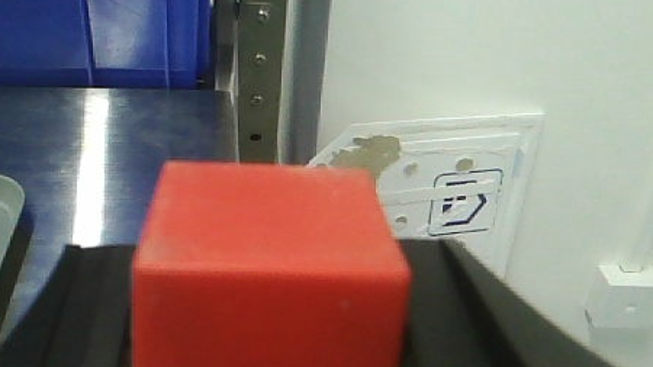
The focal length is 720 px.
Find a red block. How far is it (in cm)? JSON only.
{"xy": [273, 271], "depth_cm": 8.7}
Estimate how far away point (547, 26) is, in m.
0.843
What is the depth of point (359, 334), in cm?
9.0
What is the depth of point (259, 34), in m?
0.736
